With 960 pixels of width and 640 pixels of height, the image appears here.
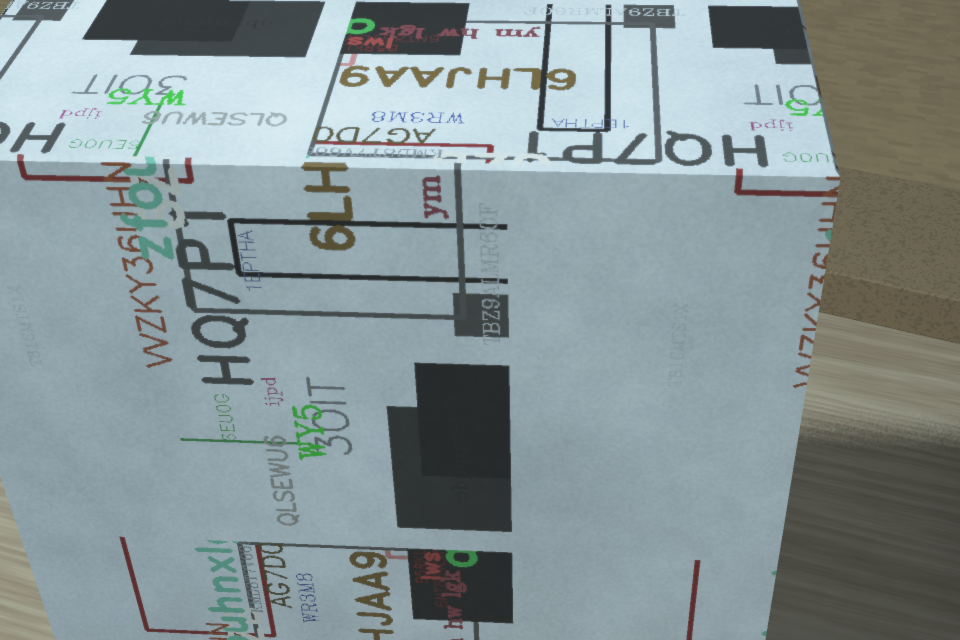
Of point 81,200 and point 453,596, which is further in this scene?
point 453,596

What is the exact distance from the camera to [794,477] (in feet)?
1.534

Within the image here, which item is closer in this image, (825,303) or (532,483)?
(532,483)

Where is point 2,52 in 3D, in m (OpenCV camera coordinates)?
(-0.088, -0.049, 0.257)

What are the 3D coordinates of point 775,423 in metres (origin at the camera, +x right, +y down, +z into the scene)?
(0.053, 0.019, 0.252)

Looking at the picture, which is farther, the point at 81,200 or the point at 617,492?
the point at 617,492

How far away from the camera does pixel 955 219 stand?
21.55 inches

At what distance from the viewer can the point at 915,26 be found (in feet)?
9.008

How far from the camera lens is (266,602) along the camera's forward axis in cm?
29.5

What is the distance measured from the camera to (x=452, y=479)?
267 millimetres

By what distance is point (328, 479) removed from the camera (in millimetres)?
270

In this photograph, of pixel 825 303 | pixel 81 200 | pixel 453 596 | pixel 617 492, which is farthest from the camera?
pixel 825 303

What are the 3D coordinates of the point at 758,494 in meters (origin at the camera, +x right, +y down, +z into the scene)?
(0.053, 0.033, 0.264)

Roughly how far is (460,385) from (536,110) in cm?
5.2

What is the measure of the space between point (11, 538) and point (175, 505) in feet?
0.663

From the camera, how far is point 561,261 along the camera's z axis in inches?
9.18

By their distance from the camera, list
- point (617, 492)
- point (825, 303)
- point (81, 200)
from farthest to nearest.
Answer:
point (825, 303) → point (617, 492) → point (81, 200)

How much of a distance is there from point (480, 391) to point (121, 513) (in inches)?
3.22

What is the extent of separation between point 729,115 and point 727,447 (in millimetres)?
63

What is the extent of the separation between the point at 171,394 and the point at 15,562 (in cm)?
21.8

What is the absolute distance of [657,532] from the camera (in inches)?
10.72

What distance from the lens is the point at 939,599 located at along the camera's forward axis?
42.6cm

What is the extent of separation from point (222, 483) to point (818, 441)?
10.51 inches
